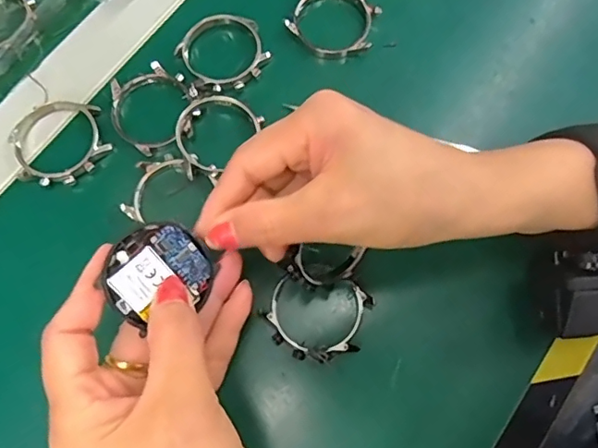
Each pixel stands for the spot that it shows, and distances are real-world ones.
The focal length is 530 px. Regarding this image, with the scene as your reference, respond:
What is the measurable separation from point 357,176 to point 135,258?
9.4 cm

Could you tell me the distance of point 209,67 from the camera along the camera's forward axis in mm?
314

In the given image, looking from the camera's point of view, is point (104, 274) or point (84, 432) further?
point (104, 274)

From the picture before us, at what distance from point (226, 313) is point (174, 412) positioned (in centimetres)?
5.6

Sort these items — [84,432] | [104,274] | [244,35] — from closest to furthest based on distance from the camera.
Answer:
[84,432], [104,274], [244,35]

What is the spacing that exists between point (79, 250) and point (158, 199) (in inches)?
2.07

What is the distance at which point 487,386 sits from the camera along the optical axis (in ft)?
0.906

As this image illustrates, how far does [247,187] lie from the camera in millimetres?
221

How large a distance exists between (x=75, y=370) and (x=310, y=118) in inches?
5.04

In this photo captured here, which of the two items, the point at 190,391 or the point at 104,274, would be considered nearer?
the point at 190,391

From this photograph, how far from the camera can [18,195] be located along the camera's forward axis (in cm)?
29.2

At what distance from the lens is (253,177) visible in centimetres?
21.9

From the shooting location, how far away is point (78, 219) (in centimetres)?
29.2

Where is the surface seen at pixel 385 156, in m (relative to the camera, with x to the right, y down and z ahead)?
(0.033, -0.026, 0.200)

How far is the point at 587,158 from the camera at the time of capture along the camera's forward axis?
219mm

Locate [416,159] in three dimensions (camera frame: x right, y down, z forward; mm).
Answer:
(45, -25, 203)

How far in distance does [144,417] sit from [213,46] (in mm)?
219

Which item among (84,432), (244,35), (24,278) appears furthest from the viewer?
(244,35)

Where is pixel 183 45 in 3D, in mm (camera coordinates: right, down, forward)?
(-68, -105, 306)

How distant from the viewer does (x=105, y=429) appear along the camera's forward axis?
18.0 centimetres

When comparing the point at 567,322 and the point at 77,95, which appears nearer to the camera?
the point at 567,322

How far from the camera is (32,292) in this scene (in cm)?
28.2

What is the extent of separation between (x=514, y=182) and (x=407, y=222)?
0.156ft
